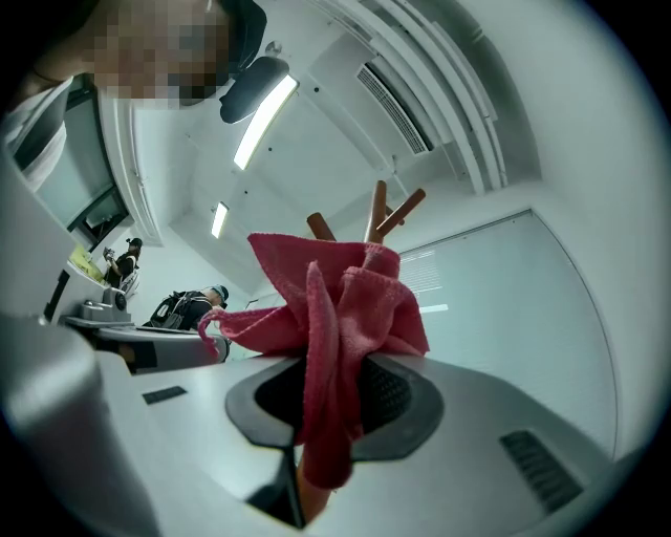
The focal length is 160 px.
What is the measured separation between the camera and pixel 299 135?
1582mm

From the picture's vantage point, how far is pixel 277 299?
7.999 feet

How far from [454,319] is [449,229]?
0.680 meters

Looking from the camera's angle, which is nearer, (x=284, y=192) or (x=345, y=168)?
(x=345, y=168)

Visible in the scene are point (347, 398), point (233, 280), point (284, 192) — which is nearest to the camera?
point (347, 398)

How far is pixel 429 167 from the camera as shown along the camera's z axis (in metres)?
1.396

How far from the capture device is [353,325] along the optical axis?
3.74 inches

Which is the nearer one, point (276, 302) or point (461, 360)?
point (461, 360)

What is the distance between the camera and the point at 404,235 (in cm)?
129.6

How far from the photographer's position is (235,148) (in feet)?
5.693

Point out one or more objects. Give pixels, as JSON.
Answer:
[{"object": "pegs", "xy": [381, 215]}, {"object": "cloth", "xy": [336, 314]}]

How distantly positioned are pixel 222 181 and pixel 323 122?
203.2 cm

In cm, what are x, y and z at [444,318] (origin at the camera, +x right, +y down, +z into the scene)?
(52.4, 24.4, 67.0)

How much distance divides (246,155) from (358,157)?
126.2cm

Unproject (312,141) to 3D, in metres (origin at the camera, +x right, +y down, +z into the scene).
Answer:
(-0.288, -1.538, 1.598)

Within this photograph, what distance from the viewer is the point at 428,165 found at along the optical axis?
4.533ft

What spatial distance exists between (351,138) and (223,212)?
2.234 m

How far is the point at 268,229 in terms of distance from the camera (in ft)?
9.466
